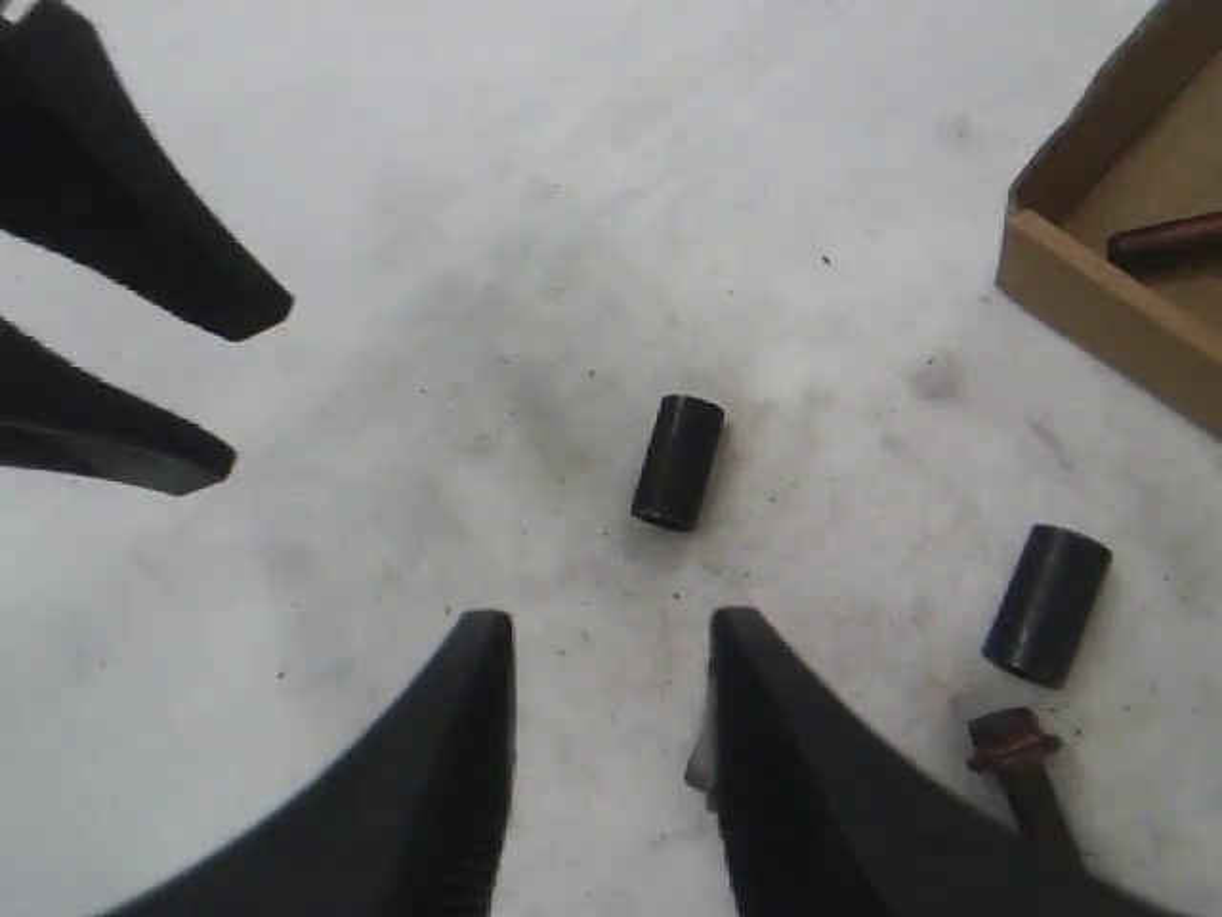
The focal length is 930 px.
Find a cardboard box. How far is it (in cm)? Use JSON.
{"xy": [1110, 314], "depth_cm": 21.6}
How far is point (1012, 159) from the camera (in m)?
0.260
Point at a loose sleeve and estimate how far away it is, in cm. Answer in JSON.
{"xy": [676, 461], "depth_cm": 23.9}
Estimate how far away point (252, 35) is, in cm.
34.6
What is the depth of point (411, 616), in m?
0.259
